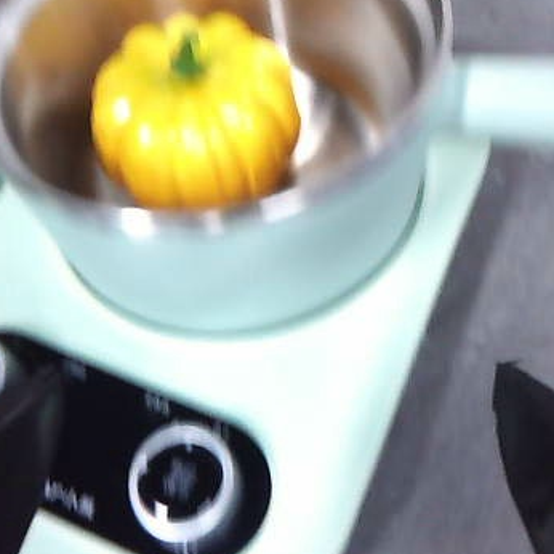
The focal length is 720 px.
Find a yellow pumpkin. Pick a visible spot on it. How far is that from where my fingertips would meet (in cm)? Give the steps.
Where the fingertips would meet: pixel (281, 390), depth ~ 12.3 cm
Yellow pumpkin: pixel (194, 114), depth ~ 24.9 cm
Forward = object depth - fingertip depth = 24.9 - 12.3 = 12.6 cm
Right of the fingertips ~ -2.9 cm
Down from the fingertips ~ -6.5 cm
Straight-line distance = sqrt(forward**2 + right**2 + down**2) = sqrt(12.6**2 + (-2.9)**2 + (-6.5)**2) = 14.5 cm
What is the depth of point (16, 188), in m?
0.211
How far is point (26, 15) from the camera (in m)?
0.252
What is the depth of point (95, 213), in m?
0.196
